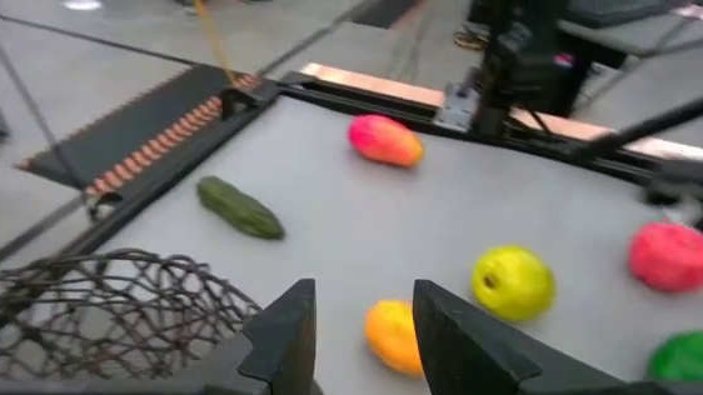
To reach the fruit at 513,276, the green pepper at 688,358 would have to move horizontally in the image, toward the left.
Looking at the image, the fruit at 513,276 is positioned relative to the green pepper in this vertical direction: up.
